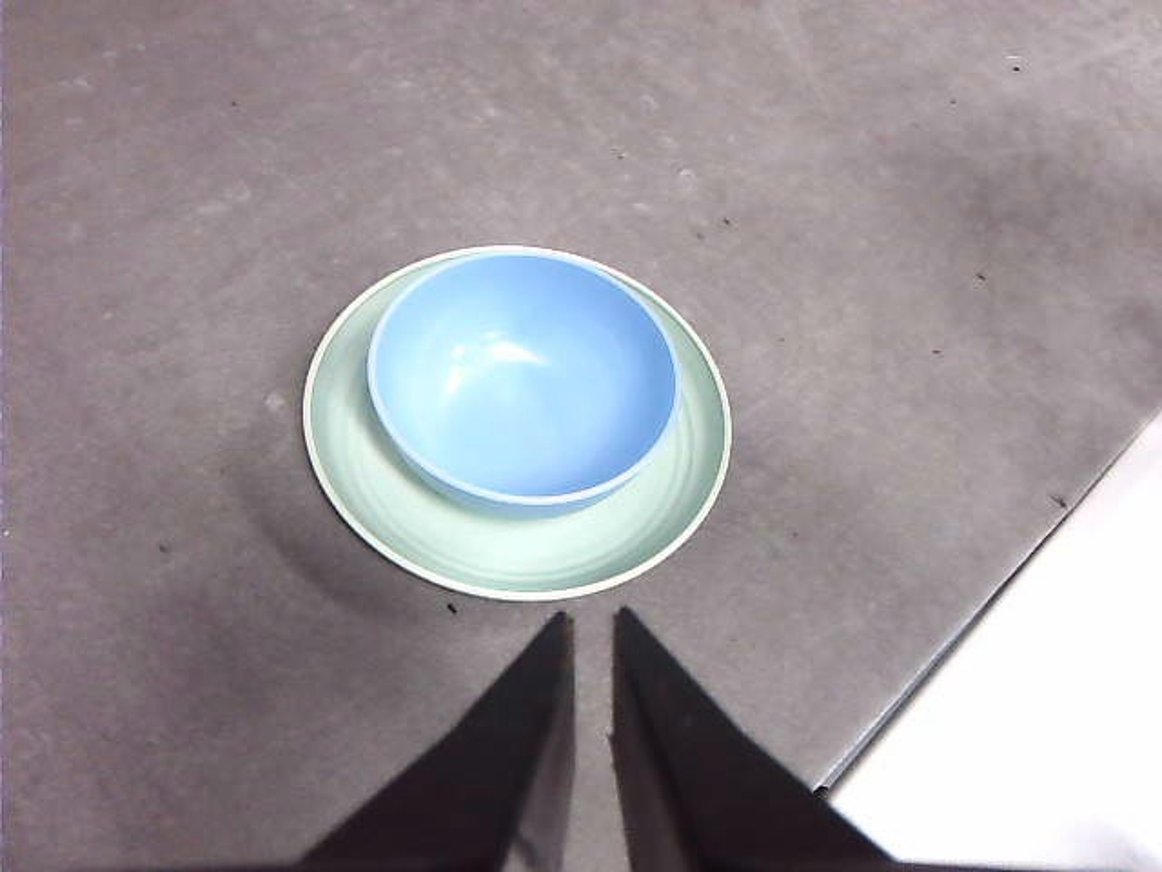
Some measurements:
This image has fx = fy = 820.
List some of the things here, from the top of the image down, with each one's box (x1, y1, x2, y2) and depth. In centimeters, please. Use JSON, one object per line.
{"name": "light green plate", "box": [303, 245, 732, 601], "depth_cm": 37.4}
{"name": "blue bowl", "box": [367, 251, 679, 516], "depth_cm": 41.3}

